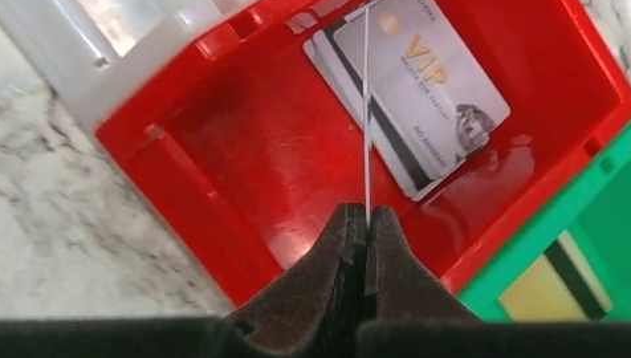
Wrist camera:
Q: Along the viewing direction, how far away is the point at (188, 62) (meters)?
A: about 0.184 meters
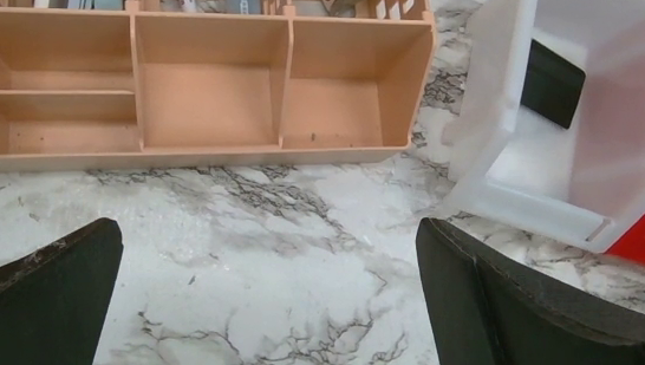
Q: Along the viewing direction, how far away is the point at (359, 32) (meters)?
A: about 0.289 meters
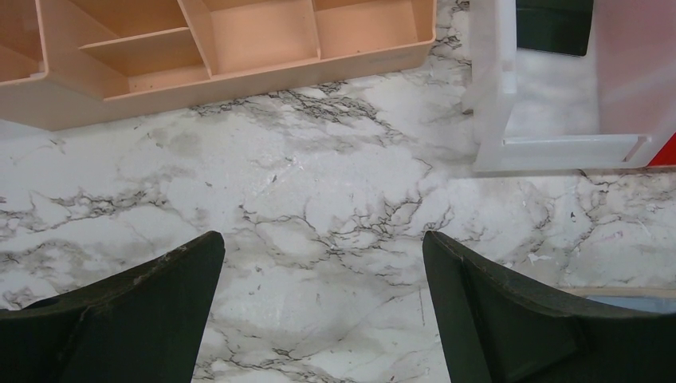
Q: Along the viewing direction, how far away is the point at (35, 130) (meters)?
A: about 0.293 meters
